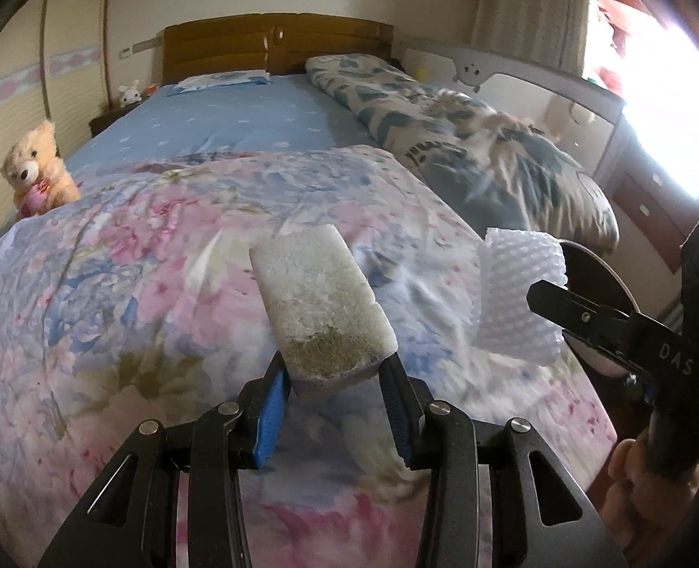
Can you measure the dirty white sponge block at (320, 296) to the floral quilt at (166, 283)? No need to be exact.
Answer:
They're about 15 cm apart.
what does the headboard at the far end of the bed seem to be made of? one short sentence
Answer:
It looks like it's made of brown wood.
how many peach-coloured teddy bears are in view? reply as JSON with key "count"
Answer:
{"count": 1}
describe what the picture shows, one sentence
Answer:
A black gripper holds a worn, off-white block over a flowered cloth in a bedroom, with a bed behind and a teddy bear off to the left.
